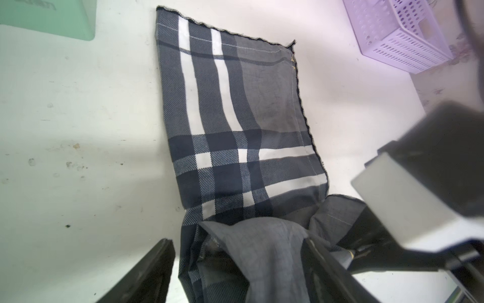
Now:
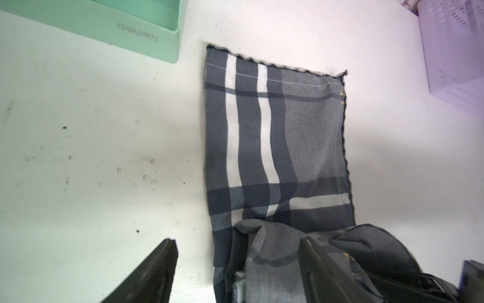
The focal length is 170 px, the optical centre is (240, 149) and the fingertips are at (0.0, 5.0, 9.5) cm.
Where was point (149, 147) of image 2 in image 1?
[70, 131]
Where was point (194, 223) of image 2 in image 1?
[142, 205]
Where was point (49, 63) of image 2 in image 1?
out of view
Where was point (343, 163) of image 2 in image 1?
[303, 119]
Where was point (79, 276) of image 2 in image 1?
out of view
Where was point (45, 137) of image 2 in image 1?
out of view
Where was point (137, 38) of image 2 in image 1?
[29, 9]
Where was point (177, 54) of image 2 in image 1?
[92, 31]
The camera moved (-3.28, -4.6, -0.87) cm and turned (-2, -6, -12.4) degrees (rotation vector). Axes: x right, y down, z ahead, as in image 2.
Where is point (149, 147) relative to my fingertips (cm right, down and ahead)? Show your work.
In image 1: (70, 131)
Lens distortion: small
Without the rotation = (70, 131) rotated by (2, 6, 12.4) degrees = (109, 95)
Disparity in y = 95 - 147 = -52 px
Pixels from centre = 95 - 149 = -54 px
Depth = (focal length * move down - pixels from centre * move ahead) / disparity = (170 * (-4.6) - (-54) * (-0.87)) / (-52) = (-782 - 46.98) / (-52) = -828.98 / (-52) = 15.9 cm
Right of the camera = (x - centre x) * depth / focal length = (149 - 240) * 15.9 / 170 = -8.5 cm
Down from the camera = (y - centre y) * depth / focal length = (147 - 149) * 15.9 / 170 = -0.2 cm
Offset = (right, down, depth) - fingertips = (-8.5, -0.2, 15.9) - (0.0, 5.0, 9.5) = (-8.5, -5.2, 6.4) cm
If I closed now, would that point be between the fingertips? no
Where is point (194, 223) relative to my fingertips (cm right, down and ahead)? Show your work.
In image 1: (142, 205)
Lens distortion: small
Without the rotation = (142, 205) rotated by (2, 6, 12.4) degrees = (157, 177)
Disparity in y = 177 - 223 = -46 px
Pixels from centre = 177 - 149 = 28 px
Depth = (focal length * move down - pixels from centre * move ahead) / disparity = (170 * (-4.6) - 28 * (-0.87)) / (-46) = (-782 - (-24.36)) / (-46) = -757.64 / (-46) = 16.5 cm
Right of the camera ≈ -4.4 cm
Down from the camera ≈ 6.7 cm
Offset = (right, down, depth) - fingertips = (-4.4, 6.7, 16.5) - (0.0, 5.0, 9.5) = (-4.4, 1.7, 7.0) cm
If I closed now, would that point be between the fingertips? no
